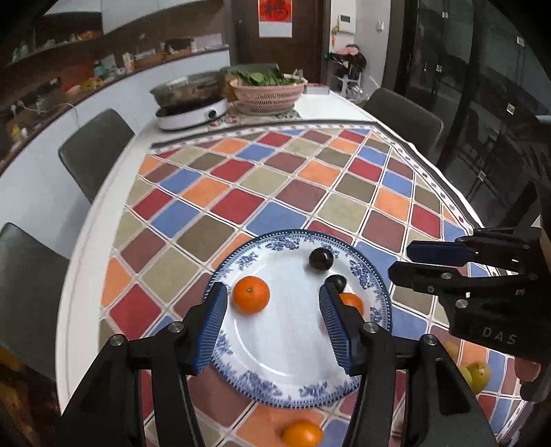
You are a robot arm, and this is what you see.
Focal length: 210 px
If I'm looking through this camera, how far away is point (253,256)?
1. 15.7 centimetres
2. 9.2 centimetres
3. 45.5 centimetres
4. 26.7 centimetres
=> 4
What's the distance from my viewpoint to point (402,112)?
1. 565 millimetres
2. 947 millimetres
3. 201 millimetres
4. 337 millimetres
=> 1
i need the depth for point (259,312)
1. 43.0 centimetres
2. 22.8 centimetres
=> 2
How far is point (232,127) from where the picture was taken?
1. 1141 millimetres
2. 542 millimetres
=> 2
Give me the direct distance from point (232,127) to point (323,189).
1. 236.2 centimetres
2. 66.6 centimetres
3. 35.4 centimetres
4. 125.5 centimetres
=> 3
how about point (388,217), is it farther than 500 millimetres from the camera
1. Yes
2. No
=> 2
